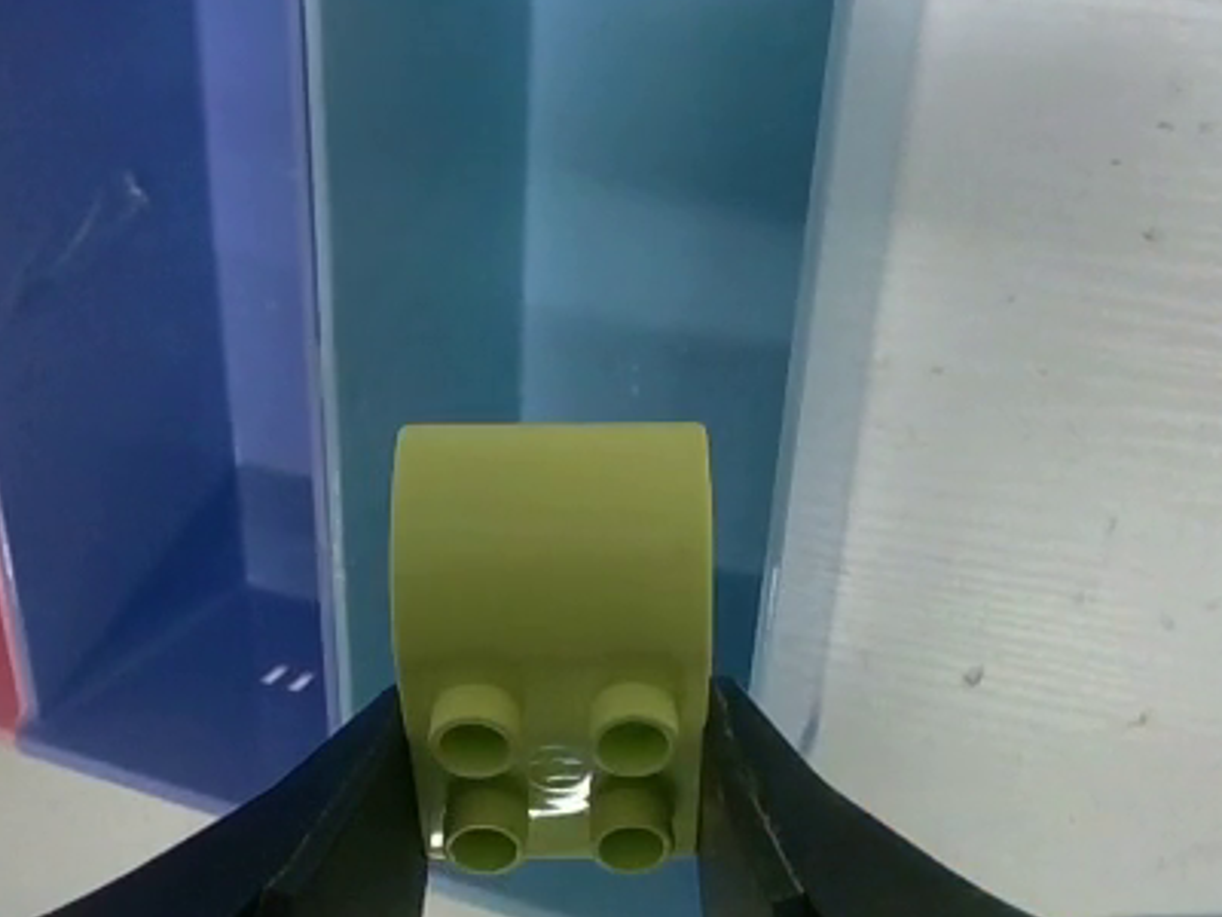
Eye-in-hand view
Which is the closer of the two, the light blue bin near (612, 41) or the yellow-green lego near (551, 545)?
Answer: yellow-green lego
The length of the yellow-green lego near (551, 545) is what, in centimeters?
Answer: 4.9
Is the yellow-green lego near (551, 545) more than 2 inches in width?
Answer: no
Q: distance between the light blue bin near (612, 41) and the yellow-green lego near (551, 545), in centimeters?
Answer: 13.2
